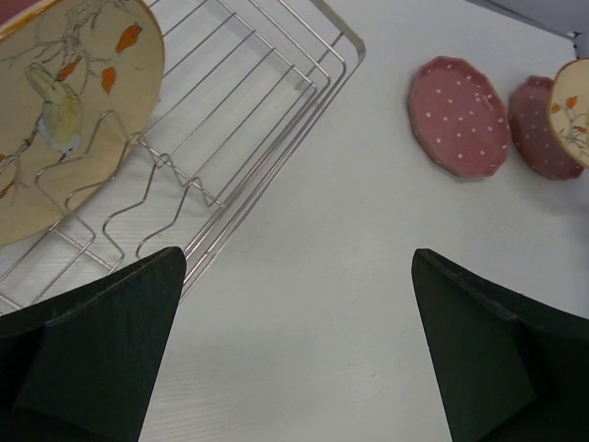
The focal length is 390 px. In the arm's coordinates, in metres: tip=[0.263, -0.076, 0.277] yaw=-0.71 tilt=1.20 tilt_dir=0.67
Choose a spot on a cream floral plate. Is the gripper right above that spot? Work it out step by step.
Cream floral plate: pixel (69, 106)
Where the gripper would land: (192, 292)
Gap right in the picture ≈ -0.110 m
Gap up in the picture ≈ 0.118 m
Picture right, in the arm's axes = (cos(yaw), sin(yaw)) = (cos(-0.71), sin(-0.71)) = (0.758, -0.652)
Picture up, in the arm's axes = (-sin(yaw), cos(yaw)) = (0.652, 0.758)
Move = gap right × picture right + gap up × picture up = -0.110 × (0.758, -0.652) + 0.118 × (0.652, 0.758) = (-0.006, 0.161) m
Target = tip + move = (0.263, -0.076) + (-0.006, 0.161) = (0.257, 0.085) m
Length of the move = √((-0.006)² + 0.161²) = 0.161 m
Lined up (within 0.02 m)? 0.161 ≥ 0.02, so no
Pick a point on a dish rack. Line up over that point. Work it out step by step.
Dish rack: pixel (247, 96)
Where the gripper would land: (192, 292)
Gap right in the picture ≈ 0.042 m
Gap up in the picture ≈ 0.224 m
Picture right, in the arm's axes = (cos(yaw), sin(yaw)) = (cos(-0.71), sin(-0.71)) = (0.758, -0.652)
Picture up, in the arm's axes = (-sin(yaw), cos(yaw)) = (0.652, 0.758)
Move = gap right × picture right + gap up × picture up = 0.042 × (0.758, -0.652) + 0.224 × (0.652, 0.758) = (0.178, 0.142) m
Target = tip + move = (0.263, -0.076) + (0.178, 0.142) = (0.441, 0.066) m
Length of the move = √(0.178² + 0.142²) = 0.228 m
Lined up to begin with (within 0.02 m)? 0.228 ≥ 0.02, so no
